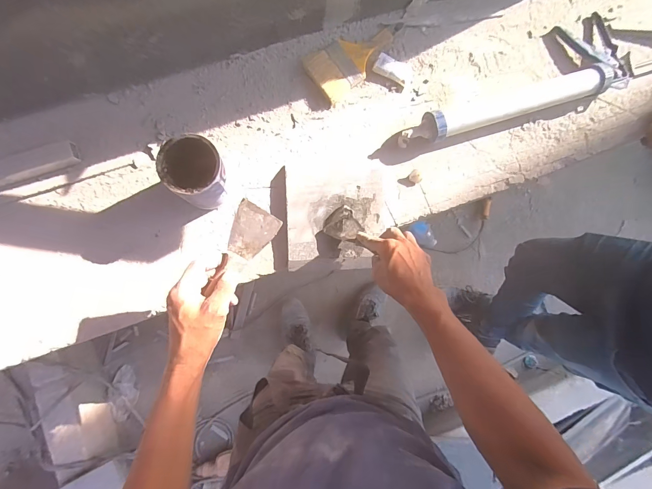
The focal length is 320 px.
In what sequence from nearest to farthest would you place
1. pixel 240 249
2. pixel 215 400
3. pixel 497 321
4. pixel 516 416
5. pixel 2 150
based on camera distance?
1. pixel 516 416
2. pixel 240 249
3. pixel 2 150
4. pixel 497 321
5. pixel 215 400

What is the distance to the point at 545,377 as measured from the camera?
1319 mm

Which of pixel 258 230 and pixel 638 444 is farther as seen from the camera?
pixel 638 444

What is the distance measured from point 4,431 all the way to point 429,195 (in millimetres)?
1835

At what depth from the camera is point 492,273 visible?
145.8 cm

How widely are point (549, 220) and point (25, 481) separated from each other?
102.08 inches

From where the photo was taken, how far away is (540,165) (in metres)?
0.714

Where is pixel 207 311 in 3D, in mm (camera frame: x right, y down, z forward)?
(-144, 81, 391)

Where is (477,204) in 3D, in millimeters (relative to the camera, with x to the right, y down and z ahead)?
(691, -184, 1476)

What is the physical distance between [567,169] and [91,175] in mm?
1821

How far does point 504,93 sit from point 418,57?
0.672 feet

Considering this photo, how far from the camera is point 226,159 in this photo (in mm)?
659

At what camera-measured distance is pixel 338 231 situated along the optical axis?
2.028 feet

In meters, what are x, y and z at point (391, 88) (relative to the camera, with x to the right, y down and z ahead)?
(0.142, -0.337, 0.700)

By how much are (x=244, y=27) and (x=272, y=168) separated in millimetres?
268

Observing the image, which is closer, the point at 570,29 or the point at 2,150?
the point at 2,150

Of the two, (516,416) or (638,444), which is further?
(638,444)

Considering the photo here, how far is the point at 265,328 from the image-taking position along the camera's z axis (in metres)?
1.401

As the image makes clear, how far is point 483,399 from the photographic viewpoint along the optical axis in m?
0.354

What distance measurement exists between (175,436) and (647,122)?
3.611ft

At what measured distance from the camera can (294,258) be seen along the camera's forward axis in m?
0.625

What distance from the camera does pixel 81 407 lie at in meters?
1.150

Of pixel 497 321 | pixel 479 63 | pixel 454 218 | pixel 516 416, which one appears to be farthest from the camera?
pixel 454 218
